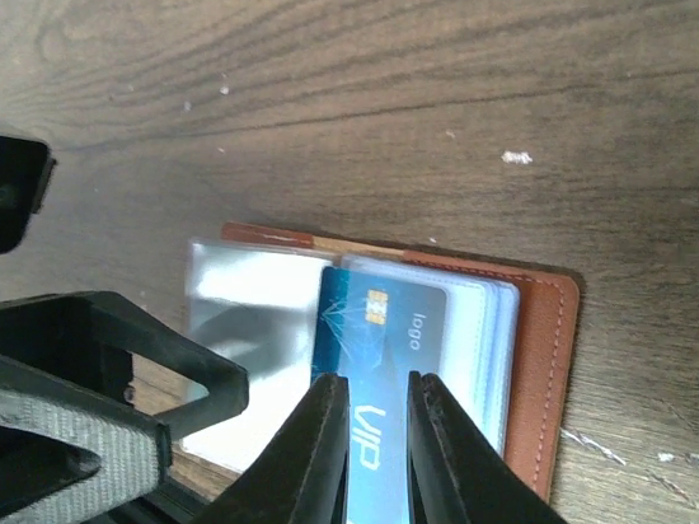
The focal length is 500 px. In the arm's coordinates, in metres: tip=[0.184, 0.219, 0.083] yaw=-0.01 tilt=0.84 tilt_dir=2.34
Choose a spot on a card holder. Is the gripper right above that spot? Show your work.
Card holder: at (548, 295)
Going straight down, the gripper lands at: (506, 366)
Gap right in the image: about 0.011 m
Gap up in the image: about 0.020 m
Image right, in the arm's axes = (cos(yaw), sin(yaw)) = (cos(-0.01), sin(-0.01)) = (1.000, -0.010)
Image up, in the arm's axes = (-sin(yaw), cos(yaw)) = (0.010, 1.000)
Move = gap right * image right + gap up * image up = 0.011 * (1.000, -0.010) + 0.020 * (0.010, 1.000) = (0.011, 0.020) m
Goal = tip + move = (0.184, 0.219) + (0.011, 0.020) = (0.195, 0.239) m
Length of the move = sqrt(0.011^2 + 0.020^2) = 0.023 m
Lined up (within 0.02 m)? 0.023 >= 0.02, so no
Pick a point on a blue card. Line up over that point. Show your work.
Blue card: at (379, 326)
Going straight down, the gripper lands at: (506, 366)
Gap right in the image: about -0.044 m
Gap up in the image: about 0.009 m
Image right, in the arm's axes = (cos(yaw), sin(yaw)) = (cos(-0.01), sin(-0.01)) = (1.000, -0.010)
Image up, in the arm's axes = (-sin(yaw), cos(yaw)) = (0.010, 1.000)
Move = gap right * image right + gap up * image up = -0.044 * (1.000, -0.010) + 0.009 * (0.010, 1.000) = (-0.044, 0.009) m
Goal = tip + move = (0.184, 0.219) + (-0.044, 0.009) = (0.140, 0.228) m
Length of the move = sqrt((-0.044)^2 + 0.009^2) = 0.045 m
Lined up already (within 0.02 m)? 0.045 >= 0.02, so no
